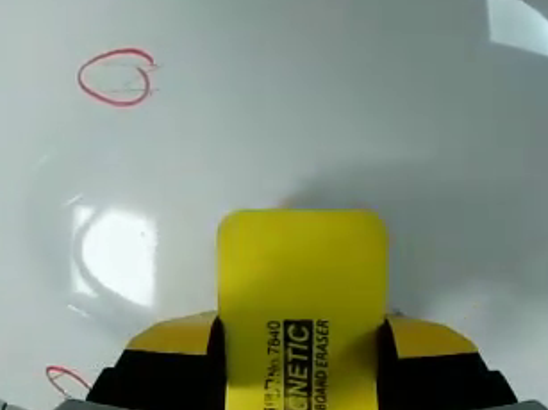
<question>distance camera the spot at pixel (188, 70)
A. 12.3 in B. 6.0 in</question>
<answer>B</answer>
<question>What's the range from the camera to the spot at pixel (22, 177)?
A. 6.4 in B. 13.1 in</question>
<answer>A</answer>
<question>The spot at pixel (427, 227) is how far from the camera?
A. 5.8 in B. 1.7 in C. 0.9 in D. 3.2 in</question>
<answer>A</answer>
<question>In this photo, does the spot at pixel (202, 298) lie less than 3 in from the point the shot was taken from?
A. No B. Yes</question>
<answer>A</answer>
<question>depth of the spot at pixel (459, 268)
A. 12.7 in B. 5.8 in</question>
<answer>B</answer>
